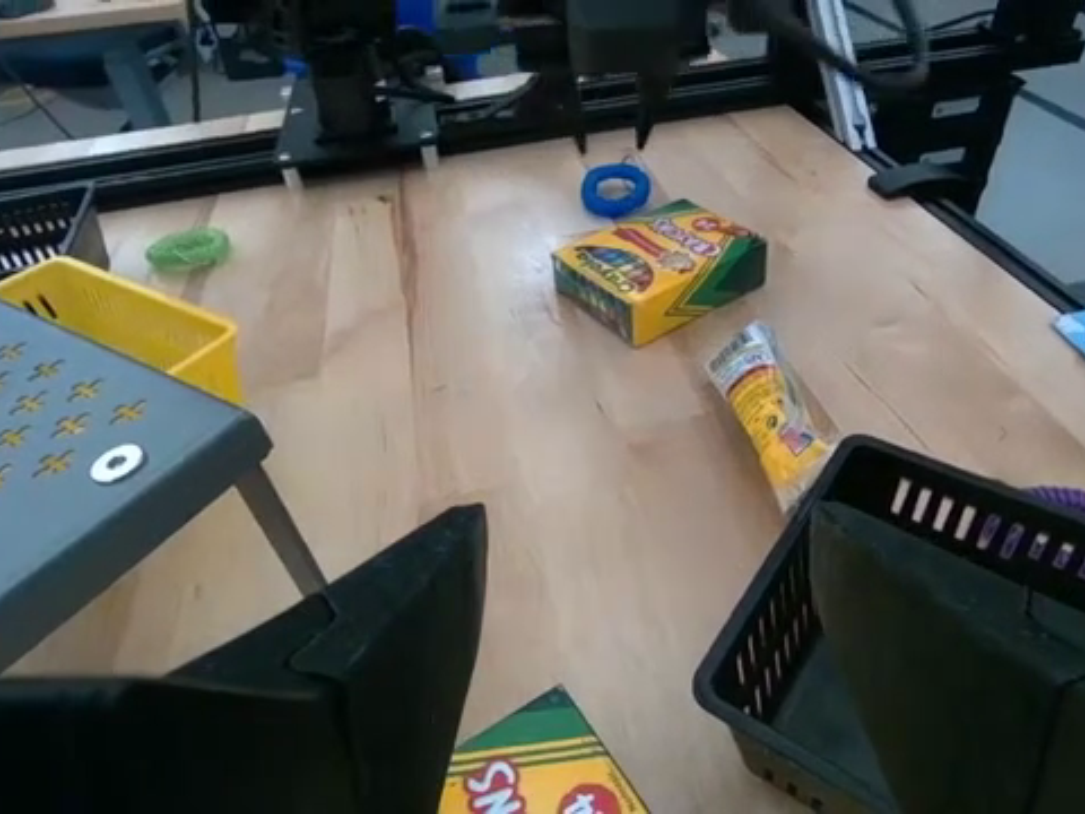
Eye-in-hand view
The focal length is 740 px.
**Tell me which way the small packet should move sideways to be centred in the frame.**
left

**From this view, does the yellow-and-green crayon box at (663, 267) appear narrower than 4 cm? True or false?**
False.

